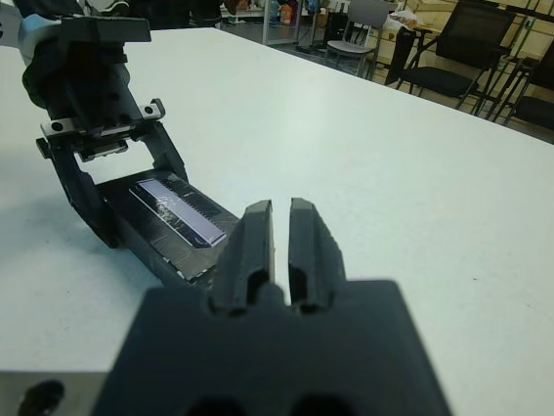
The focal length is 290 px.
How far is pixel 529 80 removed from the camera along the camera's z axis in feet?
6.023

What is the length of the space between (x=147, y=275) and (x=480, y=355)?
0.215 metres

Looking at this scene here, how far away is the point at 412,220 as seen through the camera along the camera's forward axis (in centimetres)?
26.7

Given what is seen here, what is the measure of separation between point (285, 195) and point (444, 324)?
161 mm

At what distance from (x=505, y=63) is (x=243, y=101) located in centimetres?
245.2

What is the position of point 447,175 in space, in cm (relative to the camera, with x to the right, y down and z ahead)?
(20.1, -3.8, 34.0)

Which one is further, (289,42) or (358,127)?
(289,42)

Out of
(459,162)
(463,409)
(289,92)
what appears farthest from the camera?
(289,92)

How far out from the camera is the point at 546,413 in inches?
5.84

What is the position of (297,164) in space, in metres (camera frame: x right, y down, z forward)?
(0.023, -0.047, 0.322)

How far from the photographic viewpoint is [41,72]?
19.2cm

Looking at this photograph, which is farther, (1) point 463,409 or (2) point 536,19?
(2) point 536,19

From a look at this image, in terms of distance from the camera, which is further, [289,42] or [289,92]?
[289,42]

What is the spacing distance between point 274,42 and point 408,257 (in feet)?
13.388

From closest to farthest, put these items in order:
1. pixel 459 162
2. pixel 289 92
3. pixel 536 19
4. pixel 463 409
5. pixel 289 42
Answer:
pixel 463 409
pixel 459 162
pixel 289 92
pixel 536 19
pixel 289 42

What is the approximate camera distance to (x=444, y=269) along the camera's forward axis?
22.4cm

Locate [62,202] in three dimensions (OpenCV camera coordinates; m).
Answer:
(-0.174, -0.005, 0.236)

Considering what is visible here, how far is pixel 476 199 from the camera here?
1.008 ft

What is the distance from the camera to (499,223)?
0.915ft

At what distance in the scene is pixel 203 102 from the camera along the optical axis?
16.81 inches

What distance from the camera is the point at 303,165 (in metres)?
0.321

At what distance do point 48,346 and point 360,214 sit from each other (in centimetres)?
23.8

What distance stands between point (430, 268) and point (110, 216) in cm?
23.8
